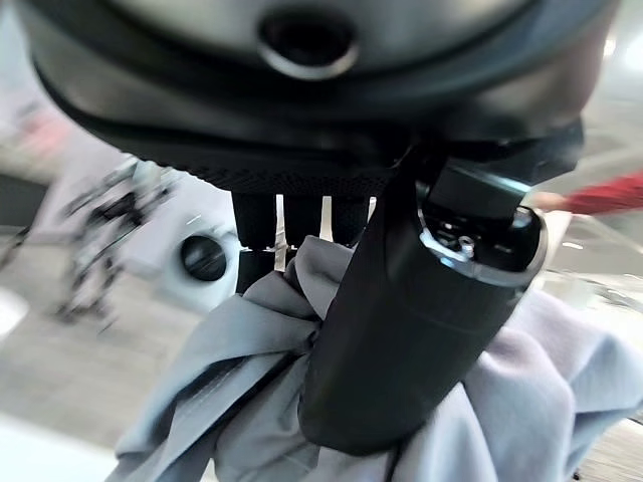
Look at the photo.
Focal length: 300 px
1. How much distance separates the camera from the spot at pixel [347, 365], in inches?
Approx. 2.9 inches.
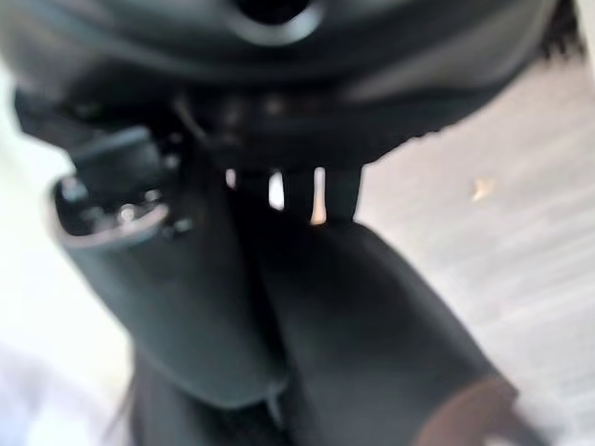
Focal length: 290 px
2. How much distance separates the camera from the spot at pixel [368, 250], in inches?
Approx. 3.7 inches.
